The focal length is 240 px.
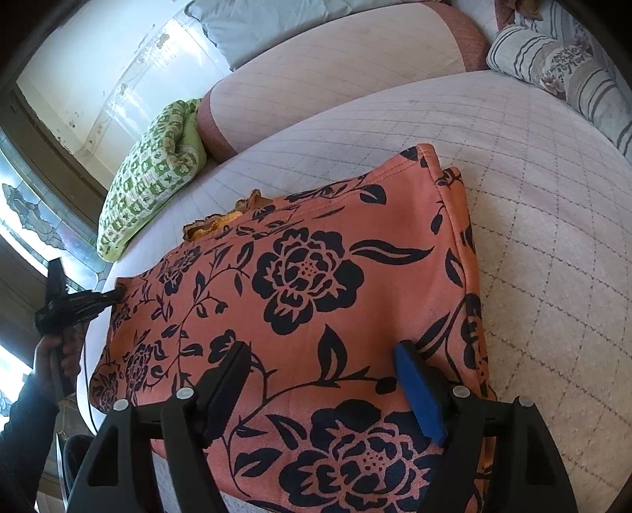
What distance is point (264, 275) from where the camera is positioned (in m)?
0.172

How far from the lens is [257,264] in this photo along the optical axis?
0.180 metres

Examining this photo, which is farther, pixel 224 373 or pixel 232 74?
pixel 232 74

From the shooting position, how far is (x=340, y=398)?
0.350ft

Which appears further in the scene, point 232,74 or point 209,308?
point 232,74

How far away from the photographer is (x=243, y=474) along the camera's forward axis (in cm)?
9.9

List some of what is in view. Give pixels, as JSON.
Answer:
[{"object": "striped pillow", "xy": [560, 66]}]

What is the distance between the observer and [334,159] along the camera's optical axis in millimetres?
286

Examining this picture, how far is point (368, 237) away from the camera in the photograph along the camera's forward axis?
0.150m

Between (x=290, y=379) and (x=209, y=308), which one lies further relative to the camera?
(x=209, y=308)

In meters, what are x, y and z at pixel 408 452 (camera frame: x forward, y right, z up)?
(0.081, 0.039, -0.078)

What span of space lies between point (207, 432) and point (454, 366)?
10.4 centimetres

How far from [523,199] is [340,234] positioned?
0.152m

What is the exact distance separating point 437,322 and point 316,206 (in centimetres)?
13.2

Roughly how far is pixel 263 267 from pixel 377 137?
0.750 feet

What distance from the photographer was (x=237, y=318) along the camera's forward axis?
0.532 ft

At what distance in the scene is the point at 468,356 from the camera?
0.093m

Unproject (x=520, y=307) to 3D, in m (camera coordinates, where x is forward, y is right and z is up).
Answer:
(0.107, 0.117, -0.020)
